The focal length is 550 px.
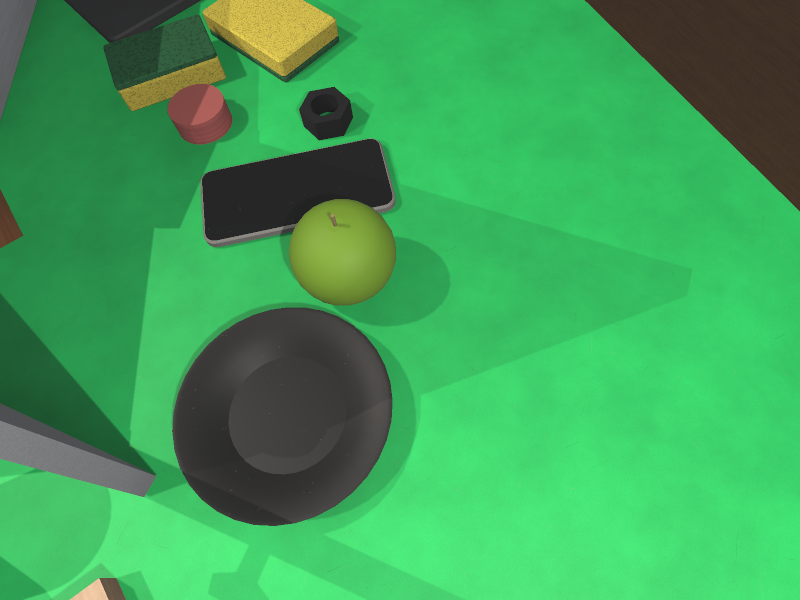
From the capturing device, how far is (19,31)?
55.0cm

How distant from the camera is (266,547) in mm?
333

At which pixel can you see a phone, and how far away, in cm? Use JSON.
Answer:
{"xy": [291, 190], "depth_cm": 44.4}

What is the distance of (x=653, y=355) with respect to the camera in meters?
0.373

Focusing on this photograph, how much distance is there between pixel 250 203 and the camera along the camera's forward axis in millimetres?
441

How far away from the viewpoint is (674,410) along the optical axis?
356mm

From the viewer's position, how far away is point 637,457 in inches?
13.56

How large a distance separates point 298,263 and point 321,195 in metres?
0.100

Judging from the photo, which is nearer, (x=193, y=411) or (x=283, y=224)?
(x=193, y=411)

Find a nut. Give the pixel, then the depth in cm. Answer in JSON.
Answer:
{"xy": [325, 105], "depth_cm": 48.5}

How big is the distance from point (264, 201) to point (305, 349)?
0.135 metres

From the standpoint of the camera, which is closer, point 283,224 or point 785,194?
point 283,224

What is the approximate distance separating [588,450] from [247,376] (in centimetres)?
23.1

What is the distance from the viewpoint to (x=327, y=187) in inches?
17.47

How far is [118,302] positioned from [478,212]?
28.6 centimetres

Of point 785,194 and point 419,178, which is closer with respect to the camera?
point 419,178

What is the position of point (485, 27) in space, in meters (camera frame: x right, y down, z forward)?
(0.083, -0.264, 0.530)

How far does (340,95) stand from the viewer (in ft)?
1.549

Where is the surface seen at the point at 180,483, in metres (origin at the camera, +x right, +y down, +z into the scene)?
(-0.141, 0.118, 0.353)
